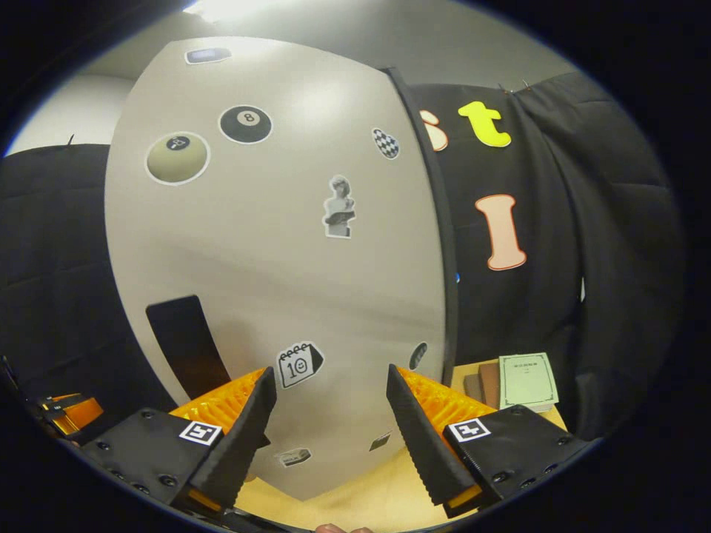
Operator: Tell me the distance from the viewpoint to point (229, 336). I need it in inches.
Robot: 5.4 inches.
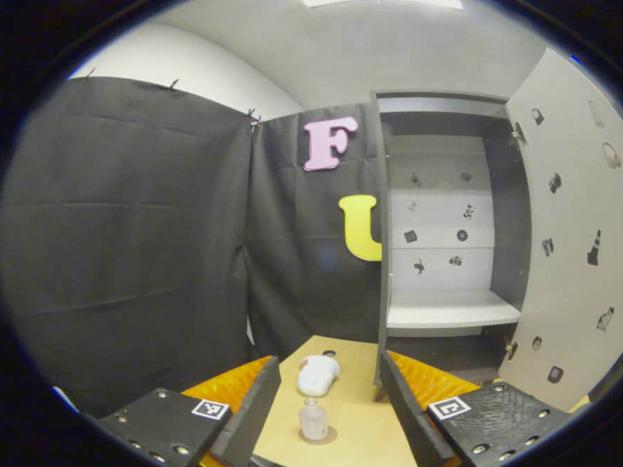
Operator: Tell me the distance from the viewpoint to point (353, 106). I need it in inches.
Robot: 41.1 inches.
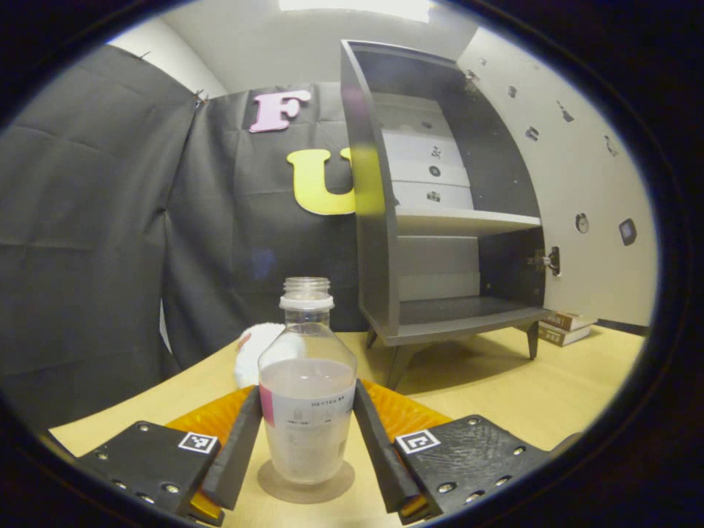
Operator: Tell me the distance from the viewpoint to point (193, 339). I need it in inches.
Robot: 28.3 inches.
